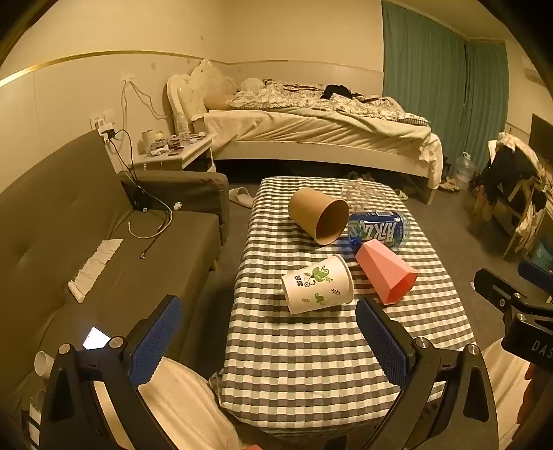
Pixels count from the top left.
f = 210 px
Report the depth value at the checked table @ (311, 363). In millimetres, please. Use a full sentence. Measured from the camera, the checked table @ (311, 363) is 221 mm away.
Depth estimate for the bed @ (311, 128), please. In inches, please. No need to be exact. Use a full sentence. In this image, the depth of the bed @ (311, 128) is roughly 51 in.
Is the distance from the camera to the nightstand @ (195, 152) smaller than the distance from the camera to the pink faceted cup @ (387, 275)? nope
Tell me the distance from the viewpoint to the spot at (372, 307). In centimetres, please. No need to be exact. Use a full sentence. Along the camera's viewing axis, the spot at (372, 307) is 9 cm out.
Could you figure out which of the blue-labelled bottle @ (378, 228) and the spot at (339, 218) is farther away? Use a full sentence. Between the blue-labelled bottle @ (378, 228) and the spot at (339, 218), the one lying at greater depth is the spot at (339, 218).
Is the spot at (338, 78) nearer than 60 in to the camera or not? nope
